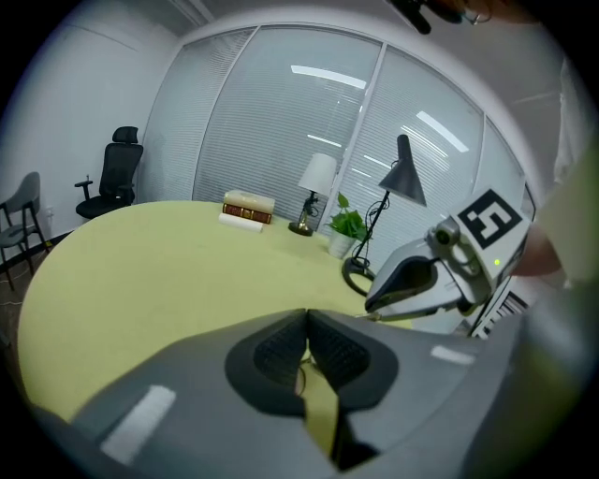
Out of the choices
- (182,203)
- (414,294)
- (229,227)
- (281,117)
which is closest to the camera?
(414,294)

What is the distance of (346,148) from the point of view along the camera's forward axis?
80.2 centimetres

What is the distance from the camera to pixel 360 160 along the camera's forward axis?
81.0 cm

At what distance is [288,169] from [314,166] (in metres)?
0.351

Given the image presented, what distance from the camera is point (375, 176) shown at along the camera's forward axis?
0.825 metres

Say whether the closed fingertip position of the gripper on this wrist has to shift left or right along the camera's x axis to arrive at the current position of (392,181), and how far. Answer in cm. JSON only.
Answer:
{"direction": "right", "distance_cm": 21.8}

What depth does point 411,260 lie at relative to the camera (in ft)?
0.483

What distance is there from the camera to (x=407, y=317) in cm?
12.0

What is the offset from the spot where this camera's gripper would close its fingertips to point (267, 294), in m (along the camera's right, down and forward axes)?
(-0.075, 0.054, 0.144)

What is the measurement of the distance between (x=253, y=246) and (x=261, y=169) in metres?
0.716

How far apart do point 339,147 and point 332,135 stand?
3.67 inches

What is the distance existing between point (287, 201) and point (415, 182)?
764 millimetres

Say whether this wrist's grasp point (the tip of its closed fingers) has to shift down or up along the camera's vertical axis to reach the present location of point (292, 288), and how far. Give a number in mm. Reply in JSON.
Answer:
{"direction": "down", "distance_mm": 55}

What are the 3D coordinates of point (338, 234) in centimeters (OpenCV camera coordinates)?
(13.3, -1.4, 51.6)

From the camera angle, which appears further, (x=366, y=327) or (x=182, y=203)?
(x=182, y=203)

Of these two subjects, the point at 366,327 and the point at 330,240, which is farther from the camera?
the point at 330,240

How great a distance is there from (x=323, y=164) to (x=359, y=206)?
1.439ft

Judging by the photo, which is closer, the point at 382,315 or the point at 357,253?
the point at 382,315

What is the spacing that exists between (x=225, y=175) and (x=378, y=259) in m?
1.319

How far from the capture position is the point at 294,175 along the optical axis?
88.9 centimetres

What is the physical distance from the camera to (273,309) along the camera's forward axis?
8.91 inches

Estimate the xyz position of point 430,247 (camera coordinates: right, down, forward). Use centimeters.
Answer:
(15.6, 1.1, 13.7)

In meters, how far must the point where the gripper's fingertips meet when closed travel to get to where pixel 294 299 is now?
0.169

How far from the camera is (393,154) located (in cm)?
76.7

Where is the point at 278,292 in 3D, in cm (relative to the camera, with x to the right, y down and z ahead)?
(-4.8, 10.8, 26.9)

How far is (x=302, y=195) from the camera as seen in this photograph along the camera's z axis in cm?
91.8

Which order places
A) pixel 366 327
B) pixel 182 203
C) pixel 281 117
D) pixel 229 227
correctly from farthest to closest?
1. pixel 281 117
2. pixel 182 203
3. pixel 229 227
4. pixel 366 327
